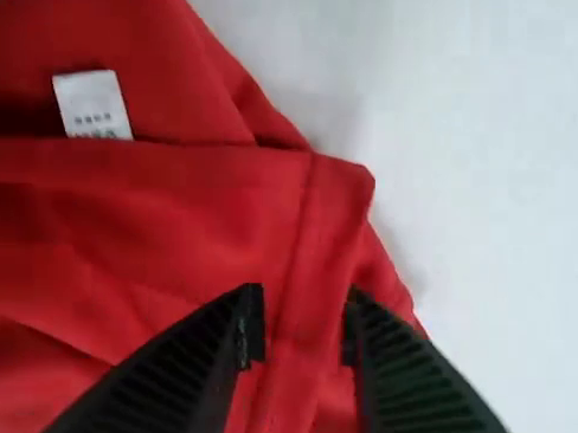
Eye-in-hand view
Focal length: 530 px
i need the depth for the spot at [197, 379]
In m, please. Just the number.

0.097

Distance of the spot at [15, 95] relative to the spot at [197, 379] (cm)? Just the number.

9.1

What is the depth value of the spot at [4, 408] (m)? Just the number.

0.155

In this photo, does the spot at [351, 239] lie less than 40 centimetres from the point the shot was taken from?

yes

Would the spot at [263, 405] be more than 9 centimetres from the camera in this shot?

yes

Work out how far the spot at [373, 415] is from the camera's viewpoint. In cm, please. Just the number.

8.8

